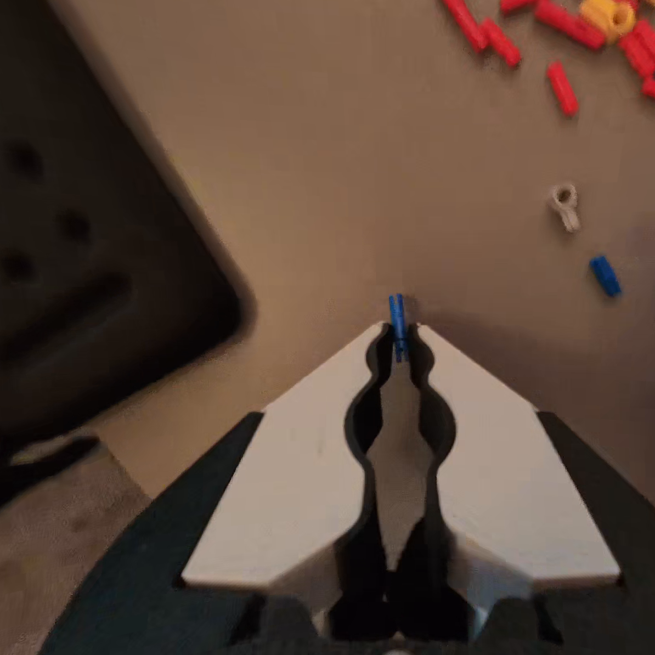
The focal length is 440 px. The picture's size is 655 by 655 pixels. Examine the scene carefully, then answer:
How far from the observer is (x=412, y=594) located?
0.186 m

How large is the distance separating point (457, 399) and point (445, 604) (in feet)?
0.478

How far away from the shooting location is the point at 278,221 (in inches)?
6.61

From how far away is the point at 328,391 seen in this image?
102mm

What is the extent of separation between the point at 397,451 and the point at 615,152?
0.136 m

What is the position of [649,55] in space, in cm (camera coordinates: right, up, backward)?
(10.5, 8.7, -13.6)

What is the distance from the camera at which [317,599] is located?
6.6 cm

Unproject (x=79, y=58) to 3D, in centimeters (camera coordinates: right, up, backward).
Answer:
(-7.2, 8.0, -16.3)

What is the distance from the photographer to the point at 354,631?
191mm

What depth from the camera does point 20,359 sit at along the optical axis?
0.171 m

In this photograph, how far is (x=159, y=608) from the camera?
0.062 meters

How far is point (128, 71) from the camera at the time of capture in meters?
0.168

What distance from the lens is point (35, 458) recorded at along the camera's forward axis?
1.834 ft

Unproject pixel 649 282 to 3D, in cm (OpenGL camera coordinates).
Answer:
(12.1, 1.6, -14.9)

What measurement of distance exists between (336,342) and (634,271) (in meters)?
0.115

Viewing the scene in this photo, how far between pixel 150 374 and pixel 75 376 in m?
0.023
